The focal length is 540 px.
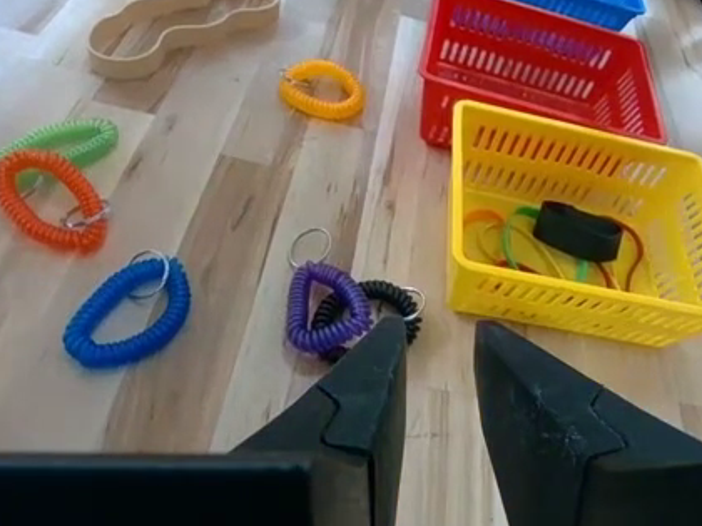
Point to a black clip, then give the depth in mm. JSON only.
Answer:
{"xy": [577, 231], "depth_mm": 299}

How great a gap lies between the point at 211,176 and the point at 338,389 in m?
0.255

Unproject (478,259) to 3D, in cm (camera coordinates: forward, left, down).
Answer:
(30.1, -7.2, -0.2)

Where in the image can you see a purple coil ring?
(325, 313)

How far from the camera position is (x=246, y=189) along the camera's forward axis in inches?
12.09

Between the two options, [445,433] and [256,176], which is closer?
[445,433]

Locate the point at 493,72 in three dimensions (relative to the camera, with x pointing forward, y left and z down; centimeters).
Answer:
(39.7, -10.7, -14.3)

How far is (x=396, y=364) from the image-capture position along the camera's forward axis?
0.274ft

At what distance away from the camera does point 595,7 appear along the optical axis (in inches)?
15.32

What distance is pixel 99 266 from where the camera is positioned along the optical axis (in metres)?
0.267

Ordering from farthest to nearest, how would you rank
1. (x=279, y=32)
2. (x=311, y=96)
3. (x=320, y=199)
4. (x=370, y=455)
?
1. (x=279, y=32)
2. (x=311, y=96)
3. (x=320, y=199)
4. (x=370, y=455)

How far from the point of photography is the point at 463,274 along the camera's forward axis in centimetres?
24.1

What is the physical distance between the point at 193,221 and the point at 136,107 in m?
0.092

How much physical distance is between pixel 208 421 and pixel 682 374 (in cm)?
24.6

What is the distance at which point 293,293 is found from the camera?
0.871 feet

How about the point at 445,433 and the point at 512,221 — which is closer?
the point at 445,433

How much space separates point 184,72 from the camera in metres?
0.353

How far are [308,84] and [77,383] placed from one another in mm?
231

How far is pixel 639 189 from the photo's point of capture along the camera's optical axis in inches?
12.51
